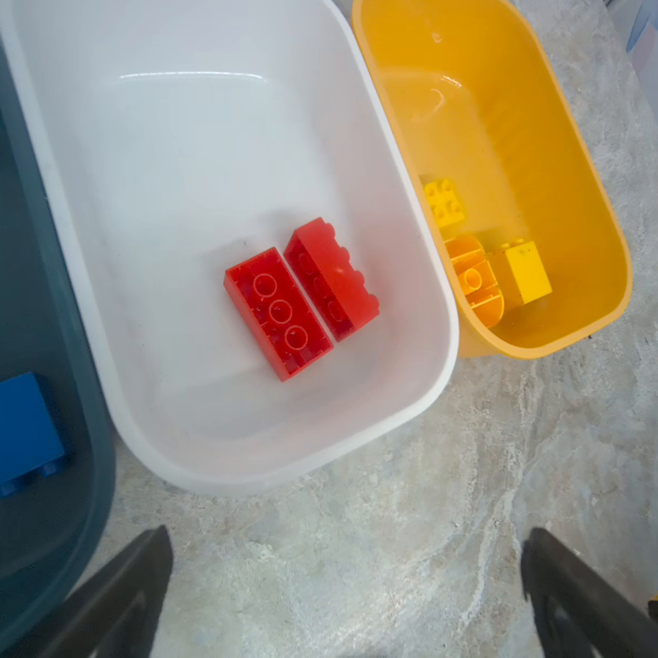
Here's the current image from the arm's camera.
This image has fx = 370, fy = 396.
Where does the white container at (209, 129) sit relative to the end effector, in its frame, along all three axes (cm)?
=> 8.3 centimeters left, then 9.3 centimeters up, then 20.3 centimeters forward
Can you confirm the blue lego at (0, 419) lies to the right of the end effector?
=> no
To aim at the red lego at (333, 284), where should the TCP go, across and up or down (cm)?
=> 0.4 centimeters left, then 1.9 centimeters up
